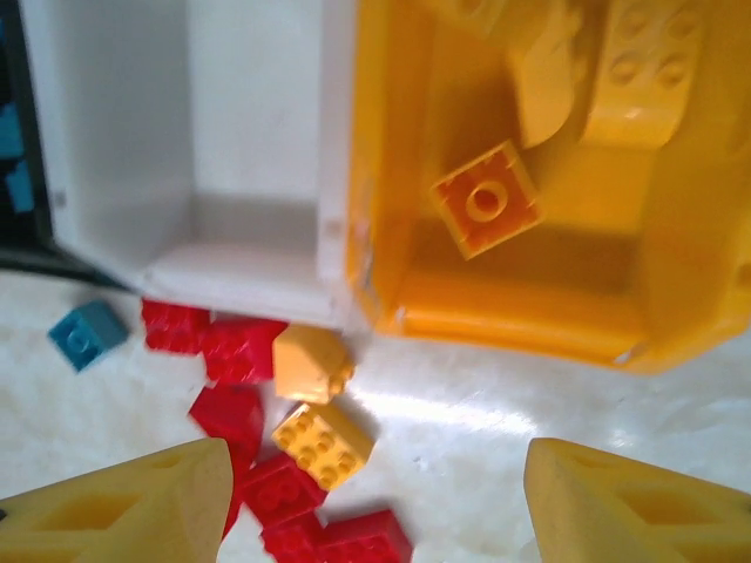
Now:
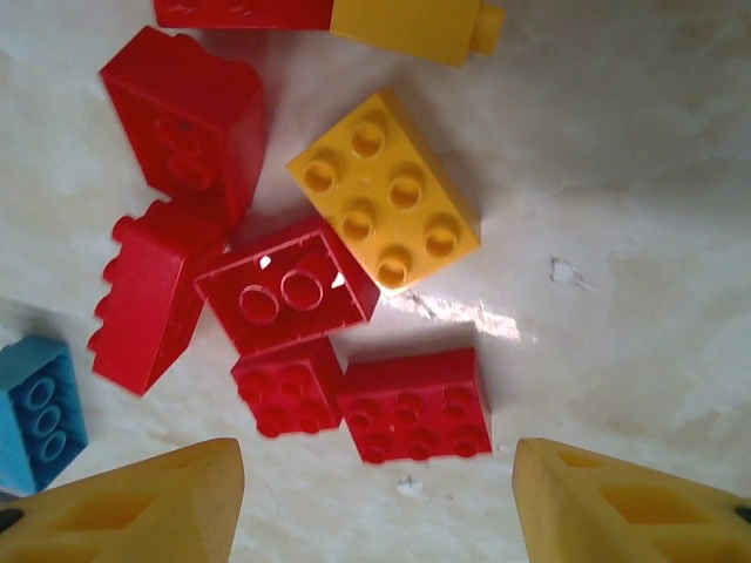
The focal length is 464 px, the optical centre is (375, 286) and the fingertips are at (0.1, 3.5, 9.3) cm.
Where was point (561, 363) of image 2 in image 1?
[440, 514]
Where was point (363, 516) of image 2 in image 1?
out of view
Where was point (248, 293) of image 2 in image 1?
[261, 495]
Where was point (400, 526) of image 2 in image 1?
out of view
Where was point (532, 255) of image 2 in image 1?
[405, 457]
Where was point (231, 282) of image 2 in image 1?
[253, 489]
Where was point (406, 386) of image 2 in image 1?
[354, 537]
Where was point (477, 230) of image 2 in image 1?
[367, 451]
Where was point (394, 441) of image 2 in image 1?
out of view
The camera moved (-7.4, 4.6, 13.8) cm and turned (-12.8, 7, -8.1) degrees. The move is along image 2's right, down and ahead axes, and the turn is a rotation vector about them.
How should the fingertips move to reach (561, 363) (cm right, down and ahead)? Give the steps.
Match in image 1: (440, 514)
Lens distortion: small
Without the rotation = (440, 514) rotated by (12.8, -7, 8.1) degrees = (357, 398)
Disparity in x = 357 - 561 = -204 px
Pixels from centre = 357 - 375 = -18 px
Depth = (focal length · move right - pixels from centre · move ahead) / disparity = (464 · (-7.4) - (-18) · 13.8) / (-204) = (-3433.6 - (-248.4)) / (-204) = -3185.2 / (-204) = 15.6 cm
Right of the camera = (x - centre x) · depth / focal length = (561 - 375) · 15.6 / 464 = 6.3 cm
Down from the camera = (y - centre y) · depth / focal length = (363 - 286) · 15.6 / 464 = 2.6 cm
From the fingertips = (right, down, depth) - fingertips = (6.3, 2.6, 15.6) - (0.1, 3.5, 9.3) = (6.2, -0.9, 6.3) cm
Between the fingers? no
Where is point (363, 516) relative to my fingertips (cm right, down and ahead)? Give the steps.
Match in image 1: out of view, so can't triangulate
Estimated depth ≈ 21.4 cm
Right of the camera = (x - centre x) · depth / focal length = (363 - 375) · 21.4 / 464 = -0.6 cm
Down from the camera = (y - centre y) · depth / focal length = (516 - 286) · 21.4 / 464 = 10.6 cm
From the fingertips = (right, down, depth) - fingertips = (-0.6, 10.6, 21.4) - (0.1, 3.5, 9.3) = (-0.7, 7.1, 12.1) cm
Between the fingers? no
